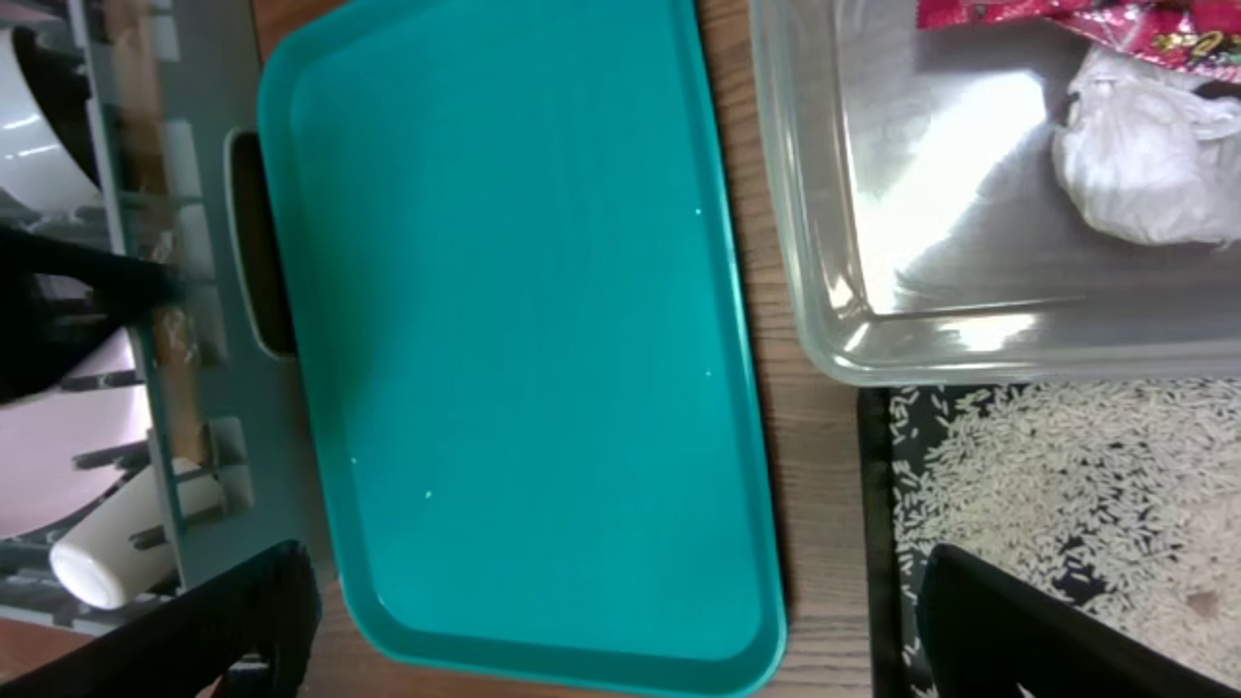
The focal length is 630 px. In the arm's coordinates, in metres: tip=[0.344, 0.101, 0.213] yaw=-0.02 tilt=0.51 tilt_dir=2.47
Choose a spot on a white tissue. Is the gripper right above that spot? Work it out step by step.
White tissue: pixel (1148, 144)
Where the gripper would land: (809, 370)
Error right in the image: about 0.109 m
Error up in the image: about 0.088 m
Image right, in the arm's axes = (cos(yaw), sin(yaw)) = (cos(-0.02), sin(-0.02)) = (1.000, -0.020)
Image up, in the arm's axes = (-sin(yaw), cos(yaw)) = (0.020, 1.000)
Move = error right * image right + error up * image up = 0.109 * (1.000, -0.020) + 0.088 * (0.020, 1.000) = (0.111, 0.086) m
New position = tip + move = (0.344, 0.101) + (0.111, 0.086) = (0.455, 0.187) m
Length of the move = sqrt(0.111^2 + 0.086^2) = 0.140 m
Lined up (within 0.02 m)? 0.140 >= 0.02, so no
